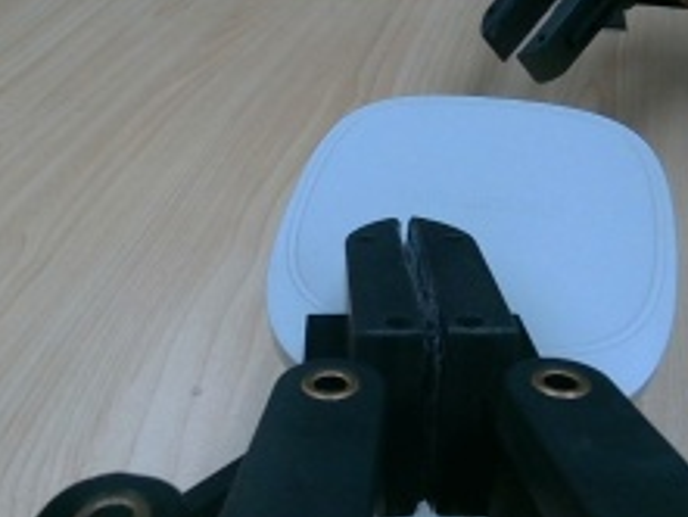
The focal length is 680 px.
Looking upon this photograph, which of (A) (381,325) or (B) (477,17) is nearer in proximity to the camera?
(A) (381,325)

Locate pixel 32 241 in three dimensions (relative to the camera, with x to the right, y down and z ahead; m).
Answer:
(-0.145, -0.008, 0.318)

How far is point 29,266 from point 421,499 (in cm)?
26.8

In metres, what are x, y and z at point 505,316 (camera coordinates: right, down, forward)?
(0.021, 0.007, 0.087)

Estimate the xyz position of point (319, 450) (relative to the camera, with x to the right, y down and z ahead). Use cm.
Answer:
(-0.2, 1.9, 6.6)

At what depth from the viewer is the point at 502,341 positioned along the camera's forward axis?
0.273 ft

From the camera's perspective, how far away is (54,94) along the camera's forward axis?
412 millimetres

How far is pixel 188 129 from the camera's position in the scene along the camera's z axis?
0.38 metres

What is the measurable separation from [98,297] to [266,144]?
122 mm

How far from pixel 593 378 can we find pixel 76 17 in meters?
0.50

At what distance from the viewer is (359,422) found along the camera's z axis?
7.0 cm

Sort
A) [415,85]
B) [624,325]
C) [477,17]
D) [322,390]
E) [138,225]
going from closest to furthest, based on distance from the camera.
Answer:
1. [322,390]
2. [624,325]
3. [138,225]
4. [415,85]
5. [477,17]

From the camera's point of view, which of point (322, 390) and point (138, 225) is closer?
point (322, 390)

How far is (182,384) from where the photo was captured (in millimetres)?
254

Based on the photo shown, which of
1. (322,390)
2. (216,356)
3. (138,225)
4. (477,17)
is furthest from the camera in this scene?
(477,17)

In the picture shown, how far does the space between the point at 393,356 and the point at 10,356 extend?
0.23m

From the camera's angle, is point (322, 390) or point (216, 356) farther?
point (216, 356)

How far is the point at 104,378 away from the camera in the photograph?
0.846ft

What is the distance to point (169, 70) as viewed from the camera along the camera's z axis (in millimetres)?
425

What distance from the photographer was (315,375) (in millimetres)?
78

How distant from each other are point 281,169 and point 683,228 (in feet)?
0.62

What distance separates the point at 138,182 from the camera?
1.129ft

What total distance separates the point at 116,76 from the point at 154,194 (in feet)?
0.42
